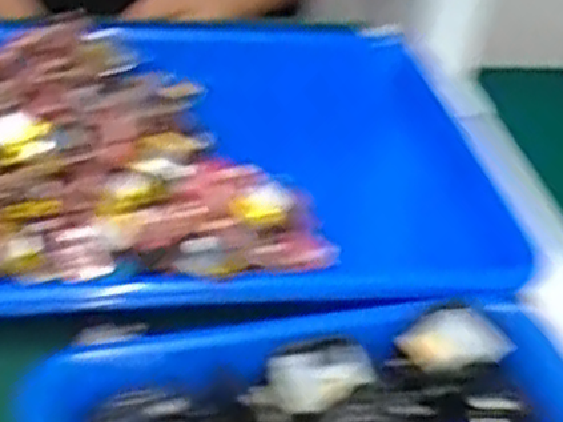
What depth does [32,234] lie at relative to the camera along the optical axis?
1.515 feet

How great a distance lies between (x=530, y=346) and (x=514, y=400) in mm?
26

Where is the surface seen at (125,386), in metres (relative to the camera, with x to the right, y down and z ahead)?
(-0.067, 0.075, 0.412)

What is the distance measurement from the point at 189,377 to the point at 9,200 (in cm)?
13.4

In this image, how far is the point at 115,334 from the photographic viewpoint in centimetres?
43.1

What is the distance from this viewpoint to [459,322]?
0.452 m

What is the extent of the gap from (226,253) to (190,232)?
0.020 metres

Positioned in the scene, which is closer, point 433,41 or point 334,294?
point 334,294

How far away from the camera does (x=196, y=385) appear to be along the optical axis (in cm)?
42.0

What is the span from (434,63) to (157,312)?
0.992 ft

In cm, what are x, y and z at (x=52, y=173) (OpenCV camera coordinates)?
(-11.4, -1.9, 48.2)

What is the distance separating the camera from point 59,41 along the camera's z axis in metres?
0.552

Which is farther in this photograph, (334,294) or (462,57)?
(462,57)

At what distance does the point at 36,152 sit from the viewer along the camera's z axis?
494 mm

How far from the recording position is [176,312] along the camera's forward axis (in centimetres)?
44.0

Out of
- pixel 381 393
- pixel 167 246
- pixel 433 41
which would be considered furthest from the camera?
pixel 433 41

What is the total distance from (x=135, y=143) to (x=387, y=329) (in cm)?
15.4

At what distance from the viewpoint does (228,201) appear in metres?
0.488

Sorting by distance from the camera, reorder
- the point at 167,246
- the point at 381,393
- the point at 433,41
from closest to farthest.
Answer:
the point at 381,393
the point at 167,246
the point at 433,41

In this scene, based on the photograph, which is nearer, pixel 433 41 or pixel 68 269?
pixel 68 269

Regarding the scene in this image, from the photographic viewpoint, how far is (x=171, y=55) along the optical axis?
0.602 metres

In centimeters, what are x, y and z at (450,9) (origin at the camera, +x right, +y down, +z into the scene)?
(10.6, -12.7, 64.1)
